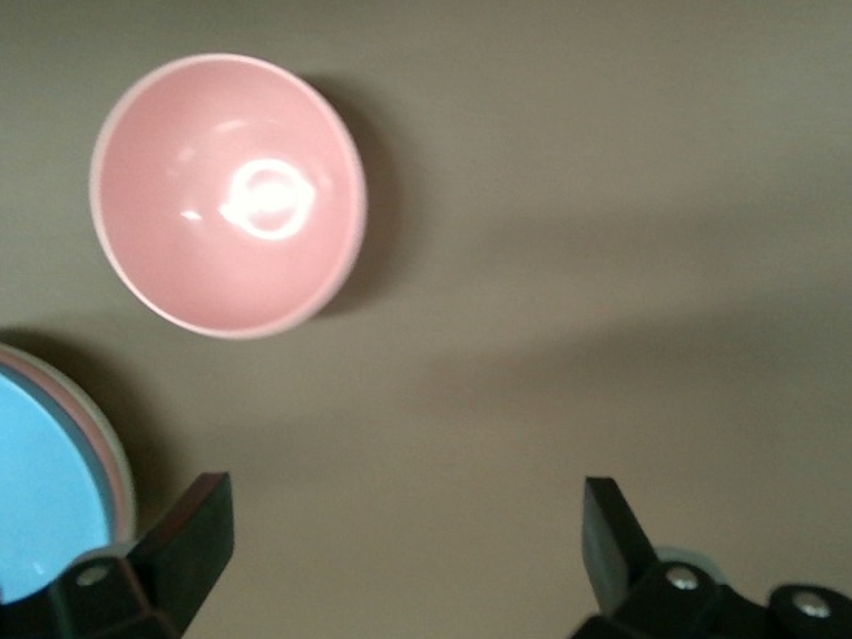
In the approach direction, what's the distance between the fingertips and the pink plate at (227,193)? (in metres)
0.180 m.
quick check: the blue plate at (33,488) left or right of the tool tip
Left.
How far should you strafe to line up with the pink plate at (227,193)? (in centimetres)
Left by 11.3 cm.
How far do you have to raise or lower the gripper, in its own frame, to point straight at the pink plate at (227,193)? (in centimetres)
Up by 8.4 cm.
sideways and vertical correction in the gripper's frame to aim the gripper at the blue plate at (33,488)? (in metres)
Left by 0.238 m, then down by 0.090 m.
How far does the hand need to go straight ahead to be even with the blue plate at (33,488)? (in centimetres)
18.2 cm.
